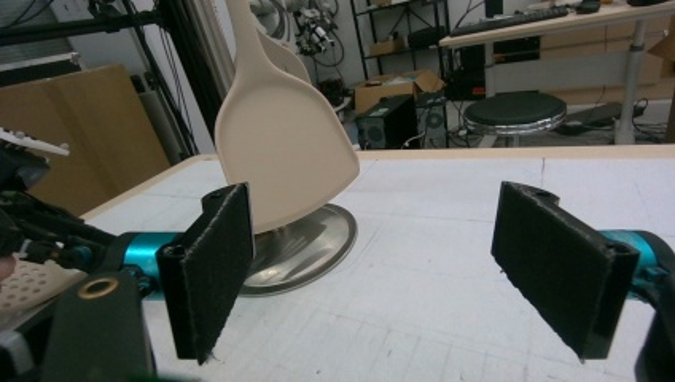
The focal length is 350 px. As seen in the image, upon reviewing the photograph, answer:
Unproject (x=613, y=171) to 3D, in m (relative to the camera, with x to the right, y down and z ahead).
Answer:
(0.259, -0.018, 0.322)

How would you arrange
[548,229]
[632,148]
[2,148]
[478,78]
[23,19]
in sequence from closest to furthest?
1. [548,229]
2. [2,148]
3. [632,148]
4. [23,19]
5. [478,78]

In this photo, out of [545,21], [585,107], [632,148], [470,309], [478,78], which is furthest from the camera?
[478,78]

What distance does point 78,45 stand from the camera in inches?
82.81

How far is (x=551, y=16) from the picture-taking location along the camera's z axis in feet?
4.318

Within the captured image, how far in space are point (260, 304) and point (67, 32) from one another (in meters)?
1.290

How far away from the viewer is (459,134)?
86.51 inches

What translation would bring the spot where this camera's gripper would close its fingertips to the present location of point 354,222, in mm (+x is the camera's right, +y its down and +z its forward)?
(7, 25, 232)

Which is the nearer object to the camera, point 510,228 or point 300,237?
point 510,228

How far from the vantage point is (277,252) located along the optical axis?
320mm

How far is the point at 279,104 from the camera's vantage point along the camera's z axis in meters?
0.261

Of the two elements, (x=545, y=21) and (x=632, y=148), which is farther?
(x=545, y=21)

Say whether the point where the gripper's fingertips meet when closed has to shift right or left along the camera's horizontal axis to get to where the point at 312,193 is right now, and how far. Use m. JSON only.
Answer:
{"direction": "left", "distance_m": 0.029}

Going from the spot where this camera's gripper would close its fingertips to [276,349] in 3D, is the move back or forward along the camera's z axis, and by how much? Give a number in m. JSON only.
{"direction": "forward", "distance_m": 0.119}

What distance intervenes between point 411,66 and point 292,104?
128.92 inches

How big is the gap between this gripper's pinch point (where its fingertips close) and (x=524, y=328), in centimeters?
15.6

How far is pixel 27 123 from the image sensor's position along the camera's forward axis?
1573 mm

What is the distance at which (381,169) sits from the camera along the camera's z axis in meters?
0.449

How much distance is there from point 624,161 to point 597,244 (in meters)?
0.350

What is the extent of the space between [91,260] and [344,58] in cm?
354.4

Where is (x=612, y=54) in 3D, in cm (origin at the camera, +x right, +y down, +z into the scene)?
(119.9, -59.2, 150.2)

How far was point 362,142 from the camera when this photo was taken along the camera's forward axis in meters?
1.873

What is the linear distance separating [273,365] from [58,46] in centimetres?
274.0

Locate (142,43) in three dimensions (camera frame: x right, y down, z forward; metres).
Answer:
(-0.752, -0.564, 1.321)

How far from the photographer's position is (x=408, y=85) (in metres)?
2.597

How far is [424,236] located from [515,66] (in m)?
1.757

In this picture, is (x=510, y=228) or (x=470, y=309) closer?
(x=510, y=228)
